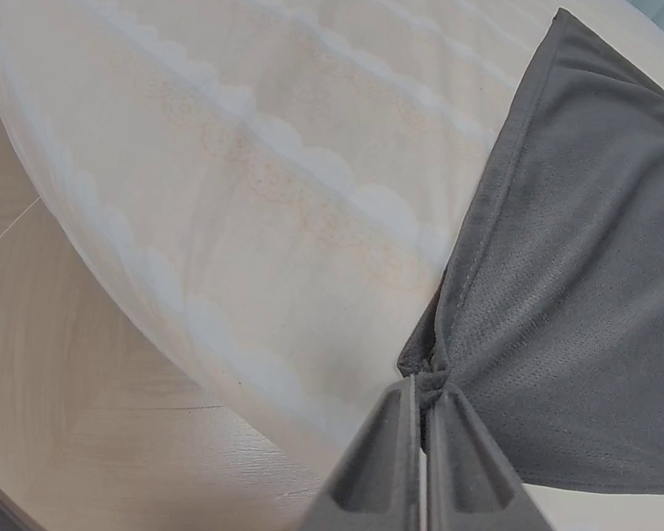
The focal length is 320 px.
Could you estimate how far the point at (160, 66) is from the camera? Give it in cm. about 14.6 centimetres
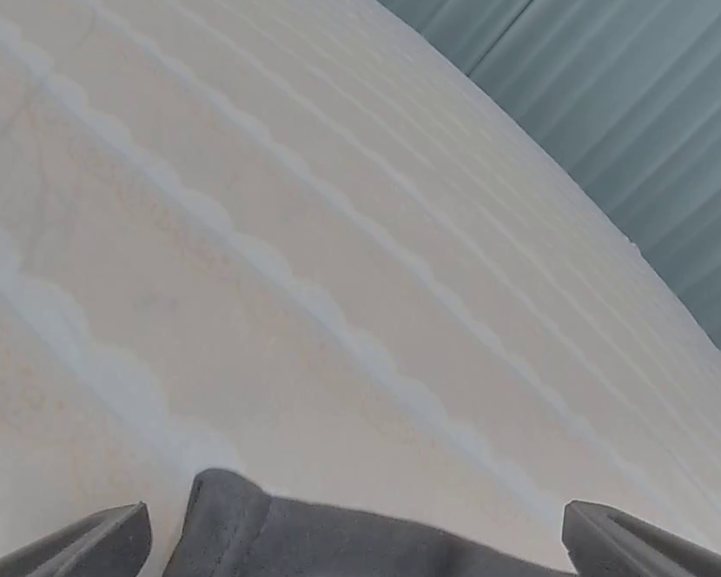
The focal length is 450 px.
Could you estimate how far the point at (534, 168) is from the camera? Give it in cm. about 73.5 centimetres
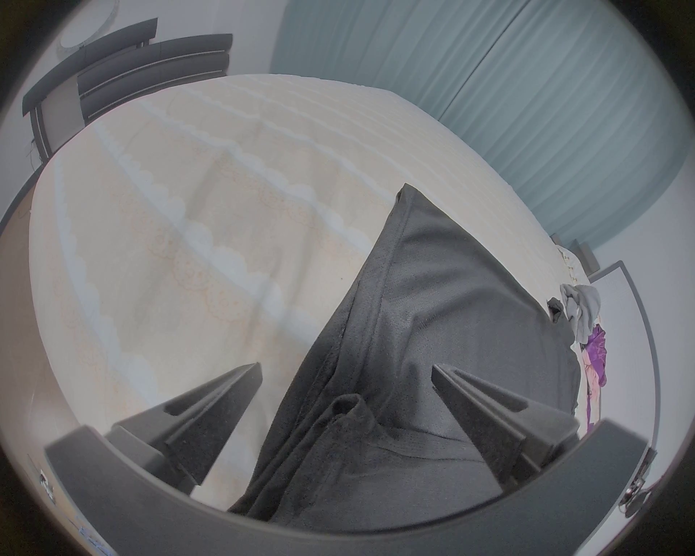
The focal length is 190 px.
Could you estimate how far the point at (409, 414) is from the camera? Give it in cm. about 9.3 centimetres
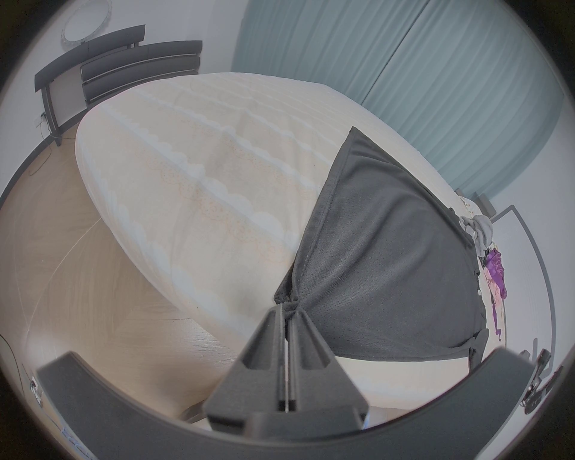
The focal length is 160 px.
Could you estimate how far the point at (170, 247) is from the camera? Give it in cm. about 9.9 centimetres
